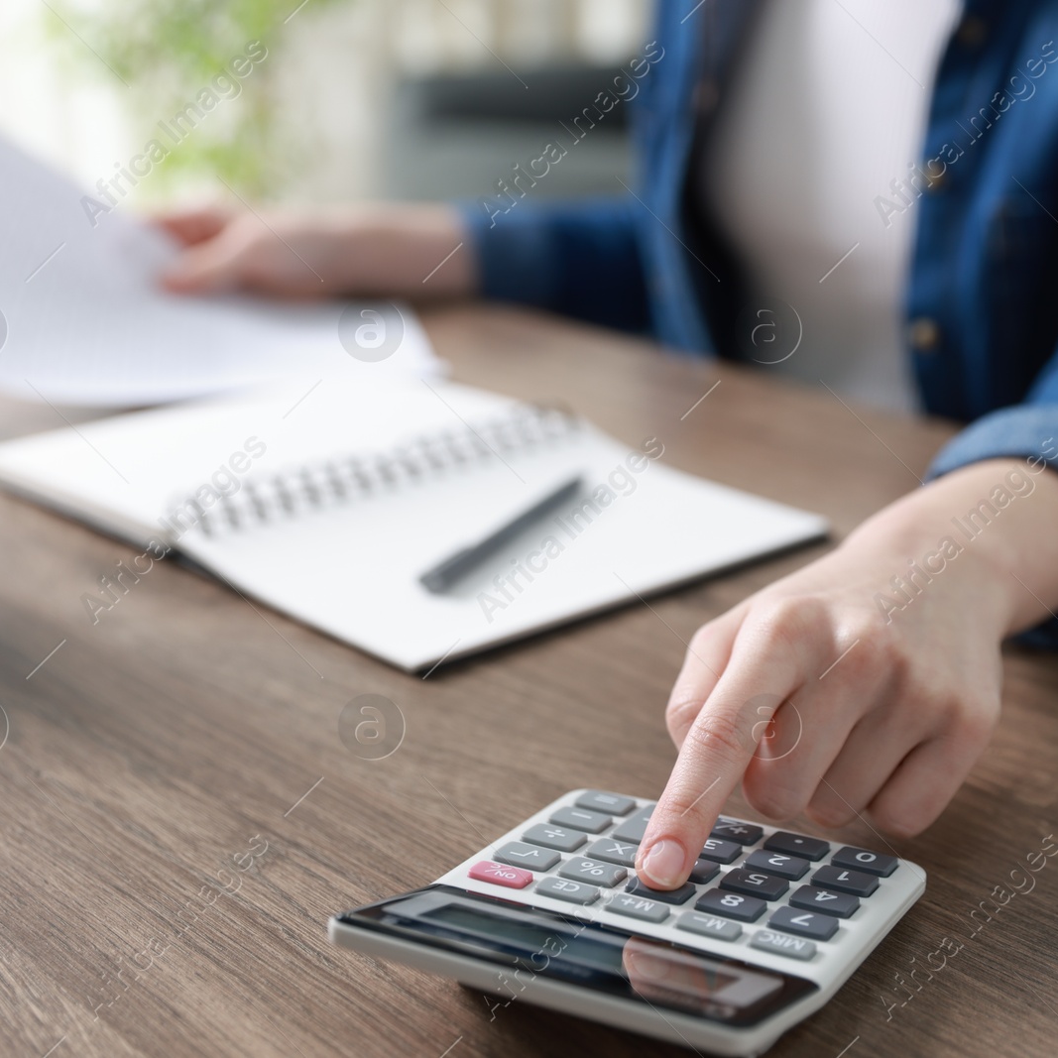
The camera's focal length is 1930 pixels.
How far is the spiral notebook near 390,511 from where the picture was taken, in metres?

0.667 metres from the camera.

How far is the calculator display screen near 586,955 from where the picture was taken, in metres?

0.431 metres from the camera.

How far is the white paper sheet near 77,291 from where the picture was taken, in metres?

0.865 metres from the camera.

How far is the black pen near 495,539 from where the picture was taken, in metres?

0.632 metres from the camera.

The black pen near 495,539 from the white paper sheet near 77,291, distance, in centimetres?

Just about 32.3 centimetres.

